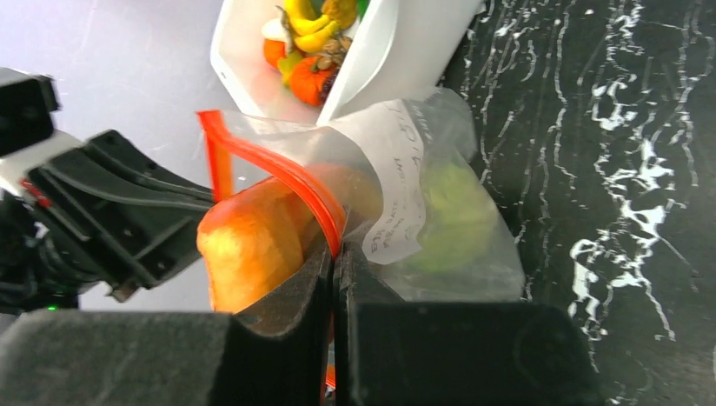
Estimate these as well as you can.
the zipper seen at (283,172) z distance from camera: 13.9 cm
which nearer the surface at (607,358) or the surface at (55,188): the surface at (55,188)
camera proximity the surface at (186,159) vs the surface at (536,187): the surface at (536,187)
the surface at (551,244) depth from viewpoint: 33.5 cm
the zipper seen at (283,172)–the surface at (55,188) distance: 17.3 cm
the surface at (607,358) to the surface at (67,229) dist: 39.7 cm
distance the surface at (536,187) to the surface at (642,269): 10.6 cm
